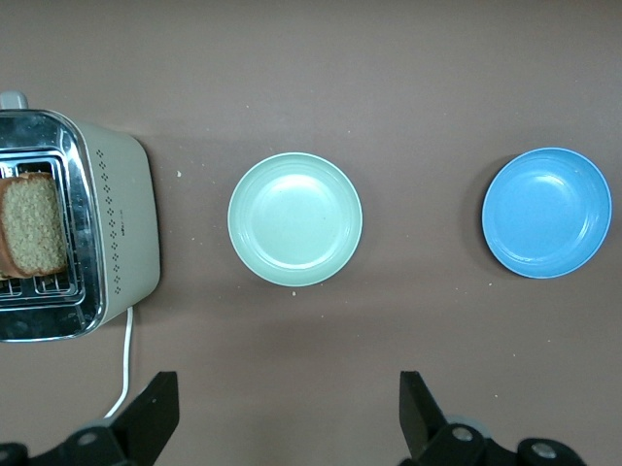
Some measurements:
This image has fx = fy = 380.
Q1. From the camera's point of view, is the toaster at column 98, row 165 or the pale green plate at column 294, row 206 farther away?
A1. pale green plate

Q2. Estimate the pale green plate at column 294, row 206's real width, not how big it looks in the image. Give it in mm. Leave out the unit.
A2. 197

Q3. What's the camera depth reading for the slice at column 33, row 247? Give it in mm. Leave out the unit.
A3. 378

